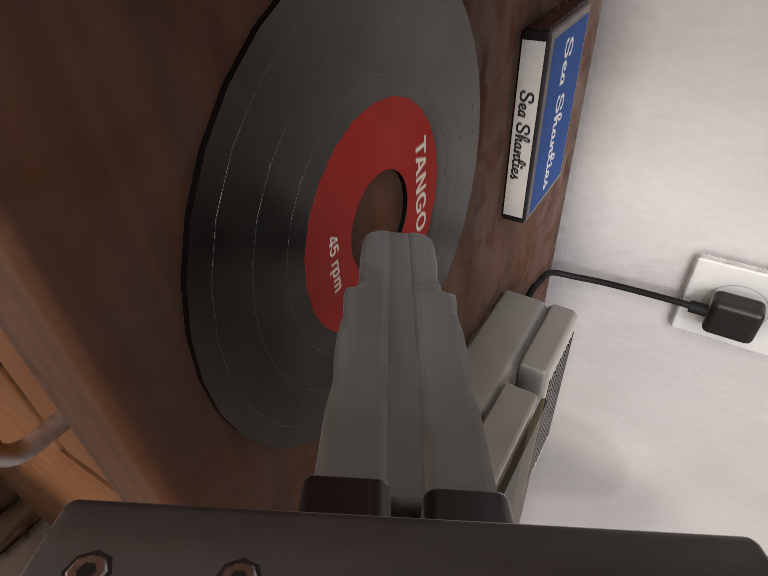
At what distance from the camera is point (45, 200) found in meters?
0.09

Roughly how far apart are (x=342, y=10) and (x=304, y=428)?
13.7cm

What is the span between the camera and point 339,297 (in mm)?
185

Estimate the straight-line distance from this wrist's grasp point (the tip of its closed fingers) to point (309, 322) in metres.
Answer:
0.04

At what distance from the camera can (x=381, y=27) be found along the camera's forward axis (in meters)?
0.16

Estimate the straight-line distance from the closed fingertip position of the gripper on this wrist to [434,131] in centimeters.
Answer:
6.8

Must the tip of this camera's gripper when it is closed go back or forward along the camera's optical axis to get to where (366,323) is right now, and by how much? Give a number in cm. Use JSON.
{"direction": "back", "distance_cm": 5.3}

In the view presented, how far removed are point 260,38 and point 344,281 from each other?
86 mm

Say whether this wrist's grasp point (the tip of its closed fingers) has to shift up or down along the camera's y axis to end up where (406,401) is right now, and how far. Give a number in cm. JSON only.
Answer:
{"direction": "down", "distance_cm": 3.0}

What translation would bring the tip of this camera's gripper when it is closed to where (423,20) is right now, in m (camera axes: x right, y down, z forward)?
(0.009, -0.079, 0.009)

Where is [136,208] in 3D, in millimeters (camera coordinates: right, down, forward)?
(-51, -16, 108)

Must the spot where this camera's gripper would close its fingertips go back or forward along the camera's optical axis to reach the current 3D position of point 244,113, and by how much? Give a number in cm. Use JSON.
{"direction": "back", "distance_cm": 4.6}

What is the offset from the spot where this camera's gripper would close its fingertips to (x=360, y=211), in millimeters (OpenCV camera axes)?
(-12, -17, 16)

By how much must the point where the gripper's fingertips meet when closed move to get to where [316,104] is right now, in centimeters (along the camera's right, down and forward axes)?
(-2.2, -4.0, -2.5)

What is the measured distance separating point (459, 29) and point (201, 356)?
6.01 inches

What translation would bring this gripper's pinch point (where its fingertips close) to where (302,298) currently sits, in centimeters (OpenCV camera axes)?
(-3.0, 1.3, -0.2)

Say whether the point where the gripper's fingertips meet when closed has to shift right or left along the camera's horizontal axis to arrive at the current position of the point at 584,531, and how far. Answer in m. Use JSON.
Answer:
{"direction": "right", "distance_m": 0.019}

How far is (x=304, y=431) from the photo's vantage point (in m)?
0.19

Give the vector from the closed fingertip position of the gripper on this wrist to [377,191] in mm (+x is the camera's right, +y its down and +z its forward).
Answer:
(-6, -25, 22)

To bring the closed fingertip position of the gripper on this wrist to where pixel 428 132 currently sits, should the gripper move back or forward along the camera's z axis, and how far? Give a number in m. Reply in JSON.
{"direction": "forward", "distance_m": 0.037}
